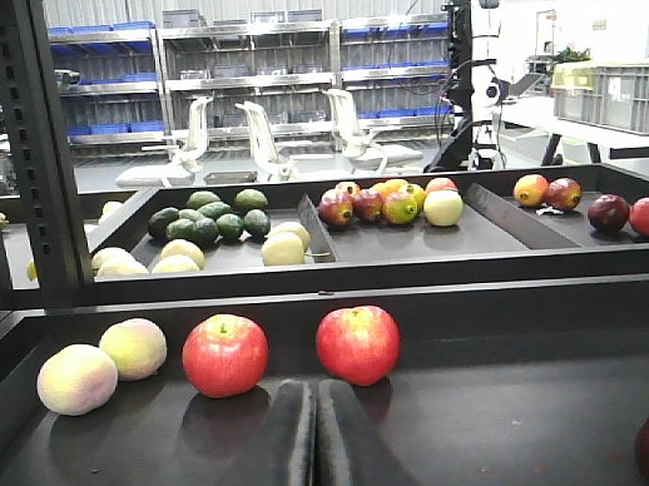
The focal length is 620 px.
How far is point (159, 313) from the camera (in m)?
0.81
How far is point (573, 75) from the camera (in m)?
2.46
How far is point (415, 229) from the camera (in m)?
1.34
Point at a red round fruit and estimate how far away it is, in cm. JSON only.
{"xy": [224, 351], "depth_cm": 68.1}
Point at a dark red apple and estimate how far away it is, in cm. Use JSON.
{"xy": [356, 338], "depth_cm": 69.3}
